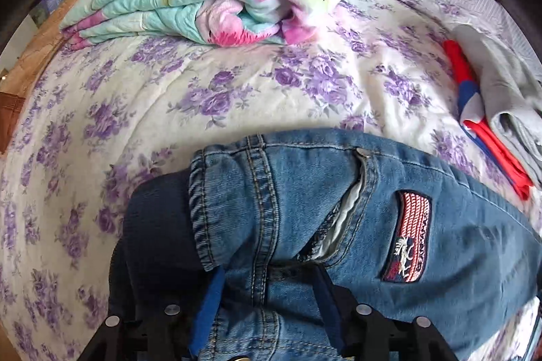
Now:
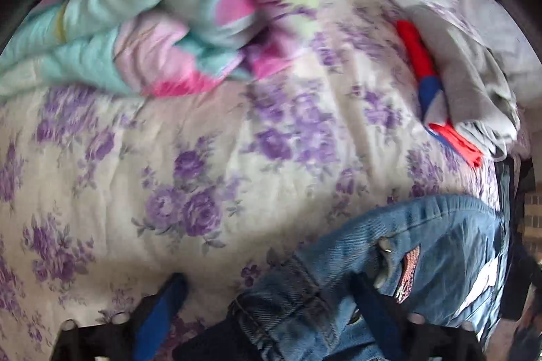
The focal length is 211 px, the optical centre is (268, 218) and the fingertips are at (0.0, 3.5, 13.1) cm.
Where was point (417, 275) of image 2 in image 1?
[434, 253]
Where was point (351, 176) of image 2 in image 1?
[360, 122]
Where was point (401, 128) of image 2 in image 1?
[428, 109]
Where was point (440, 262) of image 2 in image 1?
[468, 252]
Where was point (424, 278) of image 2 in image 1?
[445, 263]
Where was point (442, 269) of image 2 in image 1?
[471, 264]
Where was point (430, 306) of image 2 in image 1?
[451, 307]
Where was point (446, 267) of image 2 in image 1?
[476, 263]
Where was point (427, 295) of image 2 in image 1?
[448, 289]
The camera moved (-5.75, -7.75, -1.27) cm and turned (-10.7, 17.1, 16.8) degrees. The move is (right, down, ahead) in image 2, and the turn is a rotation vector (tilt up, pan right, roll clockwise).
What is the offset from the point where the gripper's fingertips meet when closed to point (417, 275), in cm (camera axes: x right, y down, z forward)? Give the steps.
Same point in image 1: (434, 253)
Lens distortion: too large to triangulate
Depth by eye ≈ 14.0 cm
Right of the camera ≈ 12.5 cm
Down from the camera ≈ 4.8 cm
From the fingertips = (right, down, depth) - fingertips = (12.5, 4.8, 14.0) - (0.0, 3.5, 13.1) = (12.5, 1.3, 0.9) cm
Is that point where the fingertips would close? no
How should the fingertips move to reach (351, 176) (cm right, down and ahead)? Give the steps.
Same point in image 1: (360, 122)
Lens distortion: too large to triangulate
Depth by eye ≈ 13.6 cm
Right of the camera ≈ 5.7 cm
Down from the camera ≈ -2.9 cm
From the fingertips = (right, down, depth) - fingertips = (5.7, -2.9, 13.6) - (0.0, 3.5, 13.1) = (5.7, -6.4, 0.5) cm
Is that point where the fingertips would close? no
